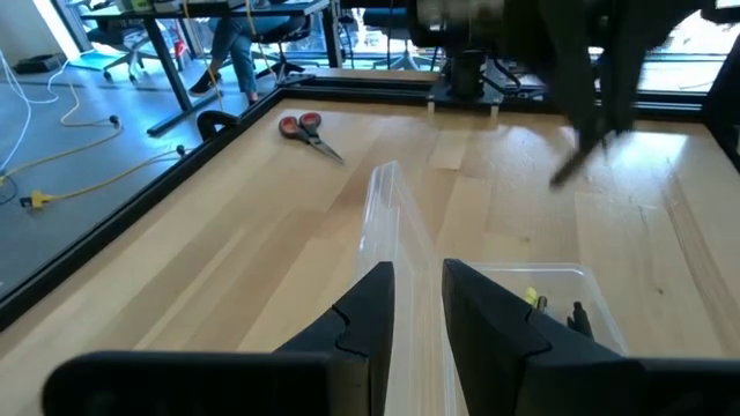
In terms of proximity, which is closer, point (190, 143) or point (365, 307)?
point (365, 307)

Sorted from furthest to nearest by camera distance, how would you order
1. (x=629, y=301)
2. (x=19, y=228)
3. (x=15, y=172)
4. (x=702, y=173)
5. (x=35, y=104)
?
(x=35, y=104)
(x=15, y=172)
(x=19, y=228)
(x=702, y=173)
(x=629, y=301)

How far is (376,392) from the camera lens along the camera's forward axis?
0.068 meters

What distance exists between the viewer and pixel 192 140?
3.001 meters

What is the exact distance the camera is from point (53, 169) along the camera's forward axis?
110.96 inches

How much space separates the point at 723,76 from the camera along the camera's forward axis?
0.526 m

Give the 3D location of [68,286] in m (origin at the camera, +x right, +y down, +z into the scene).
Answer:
(-0.338, 0.082, 0.411)

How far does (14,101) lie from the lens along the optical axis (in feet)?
13.574

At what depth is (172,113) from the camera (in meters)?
3.467

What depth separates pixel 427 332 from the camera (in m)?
0.330

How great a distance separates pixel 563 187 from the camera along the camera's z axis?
0.474 meters

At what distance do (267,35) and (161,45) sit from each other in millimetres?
996

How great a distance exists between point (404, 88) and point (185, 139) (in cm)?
281.1

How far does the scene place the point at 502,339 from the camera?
63 mm

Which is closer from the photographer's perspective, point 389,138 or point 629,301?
point 629,301

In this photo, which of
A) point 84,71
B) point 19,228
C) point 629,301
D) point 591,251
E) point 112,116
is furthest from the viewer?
point 84,71

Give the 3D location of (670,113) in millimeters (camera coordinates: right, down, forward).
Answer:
(463, -154, 579)

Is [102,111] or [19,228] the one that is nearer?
[19,228]

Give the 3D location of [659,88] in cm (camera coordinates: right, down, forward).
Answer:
(47.9, -20.7, 62.0)

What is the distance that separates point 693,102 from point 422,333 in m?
0.604

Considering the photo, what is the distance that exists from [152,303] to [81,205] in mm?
2618

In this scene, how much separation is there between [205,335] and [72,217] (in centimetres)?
258.6

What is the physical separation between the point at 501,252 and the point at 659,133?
376 mm
